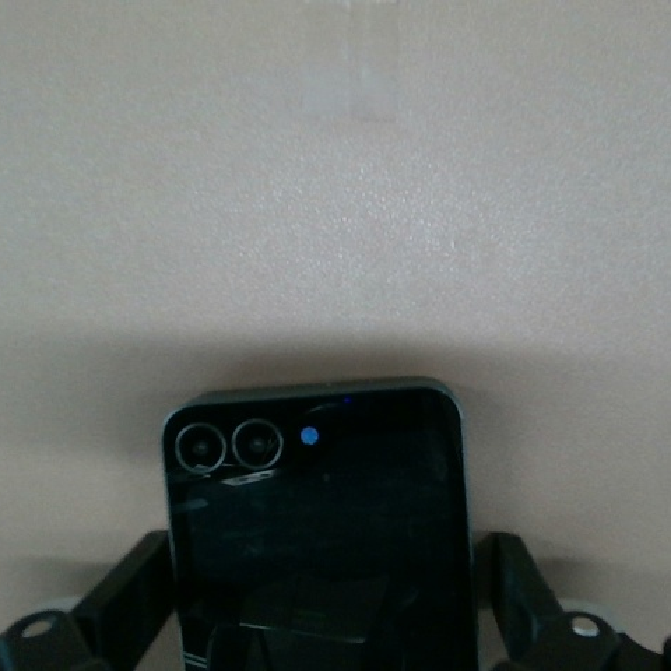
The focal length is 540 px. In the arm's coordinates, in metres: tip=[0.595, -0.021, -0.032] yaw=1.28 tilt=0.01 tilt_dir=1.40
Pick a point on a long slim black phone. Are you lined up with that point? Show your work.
Long slim black phone: at (319, 531)
Where the gripper would land: (335, 546)
Offset right in the image ≈ 0.000 m
Offset up in the image ≈ 0.022 m
Image right, in the arm's axes = (cos(yaw), sin(yaw)) = (cos(1.28), sin(1.28)) = (0.287, 0.958)
Image up, in the arm's axes = (-sin(yaw), cos(yaw)) = (-0.958, 0.287)
Move = offset right × image right + offset up × image up = 0.000 × (0.287, 0.958) + 0.022 × (-0.958, 0.287) = (-0.021, 0.006) m
New position = tip + move = (0.595, -0.021) + (-0.021, 0.006) = (0.574, -0.015) m
Length of the move = √((-0.021)² + 0.006²) = 0.022 m
Lined up (within 0.02 m)? 0.022 ≥ 0.02, so no
